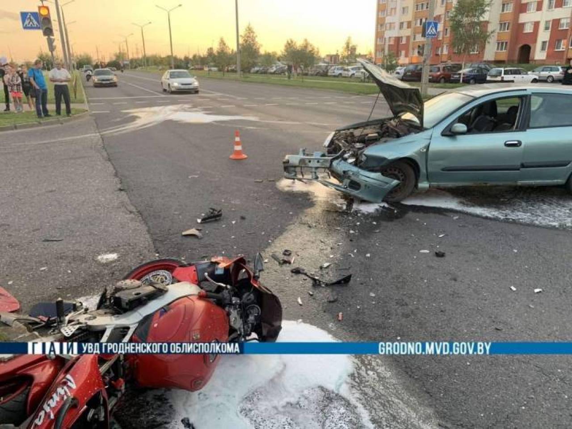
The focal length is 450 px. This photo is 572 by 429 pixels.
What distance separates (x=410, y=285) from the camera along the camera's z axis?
13.7 ft

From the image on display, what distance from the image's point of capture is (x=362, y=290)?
4.10 m

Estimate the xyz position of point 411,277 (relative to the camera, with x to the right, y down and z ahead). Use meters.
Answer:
(1.20, 0.60, 4.35)

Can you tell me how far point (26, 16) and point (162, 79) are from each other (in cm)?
1576

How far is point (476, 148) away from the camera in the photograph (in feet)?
20.2

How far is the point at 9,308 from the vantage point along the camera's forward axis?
104 inches

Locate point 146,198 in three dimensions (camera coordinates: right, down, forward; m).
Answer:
(-2.09, -0.24, 6.77)

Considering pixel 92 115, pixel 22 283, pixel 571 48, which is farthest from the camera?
pixel 571 48

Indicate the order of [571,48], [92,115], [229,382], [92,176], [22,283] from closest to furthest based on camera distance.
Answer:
[229,382]
[22,283]
[92,176]
[92,115]
[571,48]

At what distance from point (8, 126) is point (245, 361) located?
44.4 ft

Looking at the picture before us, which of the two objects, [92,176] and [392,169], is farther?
[92,176]

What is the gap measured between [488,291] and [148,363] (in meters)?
3.08

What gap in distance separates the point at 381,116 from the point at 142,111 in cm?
996

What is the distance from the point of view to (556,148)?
6199mm

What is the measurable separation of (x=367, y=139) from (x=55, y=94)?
13.0m

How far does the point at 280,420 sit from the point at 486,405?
1.25 metres

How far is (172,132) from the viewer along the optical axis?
13055mm

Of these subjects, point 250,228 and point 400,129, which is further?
point 400,129

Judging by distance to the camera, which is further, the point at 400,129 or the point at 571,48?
the point at 571,48

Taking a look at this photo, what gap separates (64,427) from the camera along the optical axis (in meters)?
1.76

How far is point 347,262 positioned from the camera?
4668mm

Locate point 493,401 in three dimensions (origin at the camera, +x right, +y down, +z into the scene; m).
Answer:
(1.27, 1.15, 2.77)

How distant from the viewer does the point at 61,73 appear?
14.8 m
